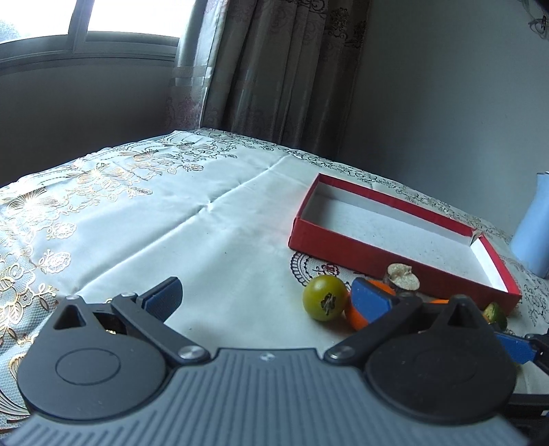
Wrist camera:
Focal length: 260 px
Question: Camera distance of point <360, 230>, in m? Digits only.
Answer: 0.319

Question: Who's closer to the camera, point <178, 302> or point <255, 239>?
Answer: point <178, 302>

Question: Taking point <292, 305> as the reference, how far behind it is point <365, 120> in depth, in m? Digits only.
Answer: 0.993

